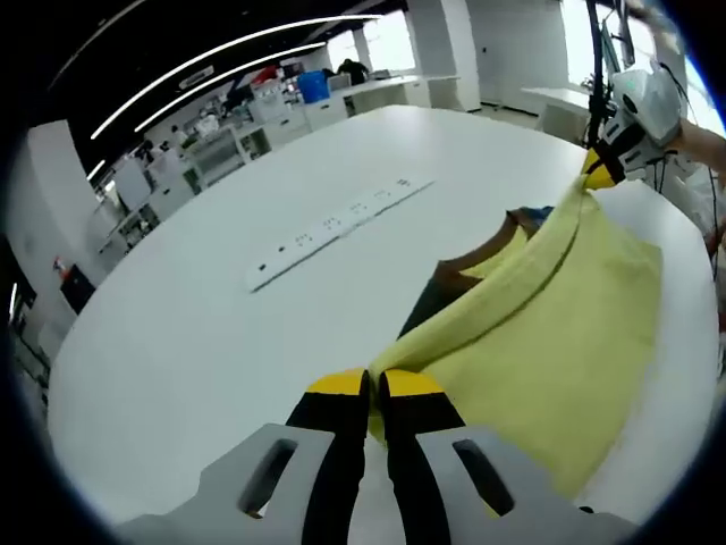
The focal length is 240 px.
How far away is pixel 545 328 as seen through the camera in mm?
127

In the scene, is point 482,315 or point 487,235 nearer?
point 482,315

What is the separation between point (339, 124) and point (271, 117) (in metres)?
1.444

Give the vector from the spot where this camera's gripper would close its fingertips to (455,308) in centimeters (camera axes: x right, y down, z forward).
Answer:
(5.1, -2.6, 1.3)

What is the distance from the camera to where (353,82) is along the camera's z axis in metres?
2.995

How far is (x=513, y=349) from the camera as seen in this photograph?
0.406 ft

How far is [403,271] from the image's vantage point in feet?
0.732

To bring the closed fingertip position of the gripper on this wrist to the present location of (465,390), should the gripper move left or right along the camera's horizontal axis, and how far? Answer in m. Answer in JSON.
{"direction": "right", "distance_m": 0.053}

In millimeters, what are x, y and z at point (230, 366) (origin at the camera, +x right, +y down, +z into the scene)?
(-133, 92, 182)

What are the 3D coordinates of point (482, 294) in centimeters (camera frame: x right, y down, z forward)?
(6.9, 1.8, 14.2)

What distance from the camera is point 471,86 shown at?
3.170m

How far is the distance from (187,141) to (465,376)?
226.98 inches

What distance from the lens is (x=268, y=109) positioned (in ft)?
5.250

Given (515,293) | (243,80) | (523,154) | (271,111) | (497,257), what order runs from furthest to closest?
(243,80) → (271,111) → (523,154) → (497,257) → (515,293)

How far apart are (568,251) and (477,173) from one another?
0.209 m

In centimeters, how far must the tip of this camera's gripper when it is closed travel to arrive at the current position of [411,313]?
7.3

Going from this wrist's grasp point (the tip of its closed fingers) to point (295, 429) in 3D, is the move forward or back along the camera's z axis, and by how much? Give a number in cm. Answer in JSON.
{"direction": "back", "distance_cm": 6.5}

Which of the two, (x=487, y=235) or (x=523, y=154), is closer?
(x=487, y=235)

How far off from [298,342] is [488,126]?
25.01 inches

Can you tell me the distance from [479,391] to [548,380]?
0.047 metres

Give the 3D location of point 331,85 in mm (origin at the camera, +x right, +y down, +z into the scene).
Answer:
(-637, -2733, 2854)

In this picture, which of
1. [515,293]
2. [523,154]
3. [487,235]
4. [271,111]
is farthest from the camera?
[271,111]

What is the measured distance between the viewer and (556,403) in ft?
0.310

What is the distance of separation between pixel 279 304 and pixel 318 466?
197 millimetres

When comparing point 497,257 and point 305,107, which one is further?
point 305,107

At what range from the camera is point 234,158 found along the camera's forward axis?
5.221 feet

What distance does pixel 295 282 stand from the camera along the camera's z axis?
0.242m
